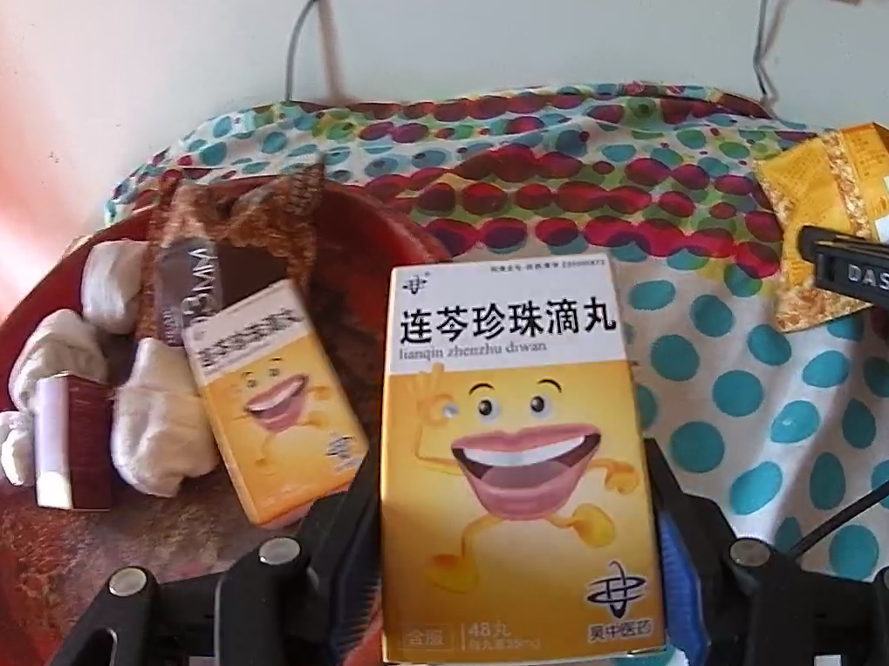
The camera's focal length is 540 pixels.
A straight line from the yellow box seen at (520,550) to the red bowl seen at (370,227) would be 22.1cm long.
The breadth of the yellow box seen at (520,550) is about 4.8cm.
The estimated depth of the red bowl from the camera is 27.5cm.
